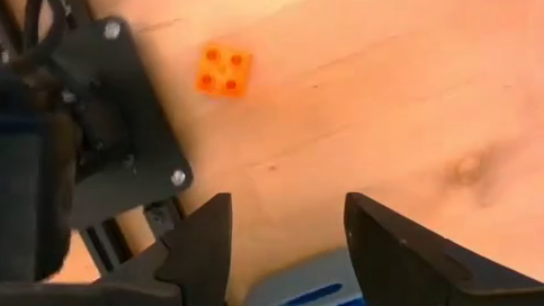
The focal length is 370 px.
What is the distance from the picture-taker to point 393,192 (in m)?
0.293

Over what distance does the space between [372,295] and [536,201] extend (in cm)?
28.5

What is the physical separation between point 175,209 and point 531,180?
0.903ft

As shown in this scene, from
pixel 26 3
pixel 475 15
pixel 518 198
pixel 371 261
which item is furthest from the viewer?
pixel 518 198

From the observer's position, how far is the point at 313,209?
0.295 metres

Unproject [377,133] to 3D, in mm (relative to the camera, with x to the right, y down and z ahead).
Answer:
(79, -15, 281)

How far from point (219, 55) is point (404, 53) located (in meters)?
0.133

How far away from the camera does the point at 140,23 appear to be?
0.840 ft

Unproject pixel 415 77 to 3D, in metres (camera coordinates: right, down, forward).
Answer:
(0.104, -0.055, 0.271)

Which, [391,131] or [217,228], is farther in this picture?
[391,131]

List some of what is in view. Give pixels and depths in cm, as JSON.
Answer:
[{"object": "small orange block", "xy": [224, 68], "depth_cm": 25.0}]

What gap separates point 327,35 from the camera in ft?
0.861

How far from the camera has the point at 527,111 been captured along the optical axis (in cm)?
28.0

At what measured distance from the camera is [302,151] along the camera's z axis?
0.283 meters

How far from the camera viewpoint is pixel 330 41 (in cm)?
26.4

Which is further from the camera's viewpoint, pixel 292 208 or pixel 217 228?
pixel 292 208

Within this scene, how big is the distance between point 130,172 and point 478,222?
0.894ft

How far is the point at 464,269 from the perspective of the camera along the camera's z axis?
6.5 centimetres
